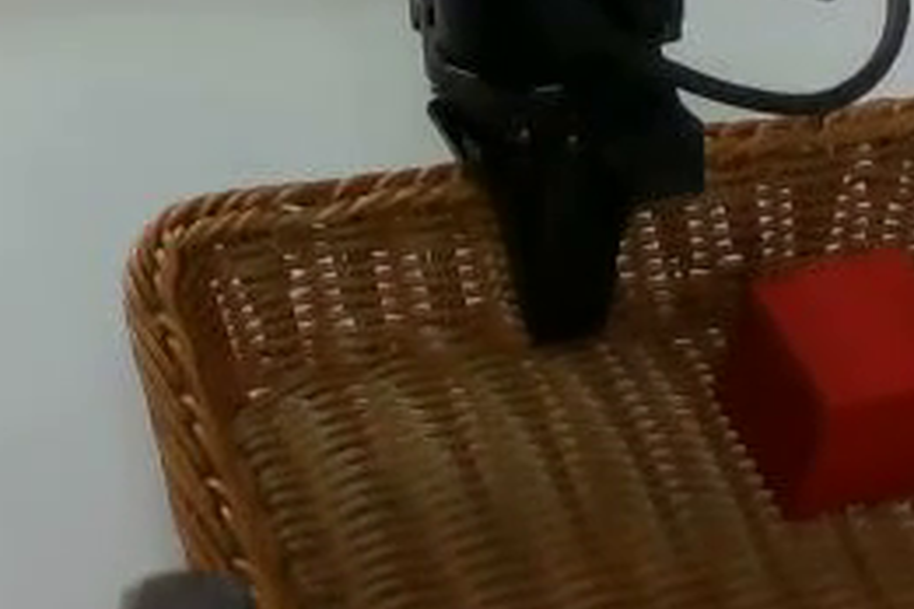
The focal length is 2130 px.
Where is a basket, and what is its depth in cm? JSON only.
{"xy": [534, 586], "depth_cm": 58.6}
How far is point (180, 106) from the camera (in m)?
0.723
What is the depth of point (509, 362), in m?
0.645
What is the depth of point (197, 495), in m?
0.528
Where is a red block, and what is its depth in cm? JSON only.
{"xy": [852, 386], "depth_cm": 59.3}
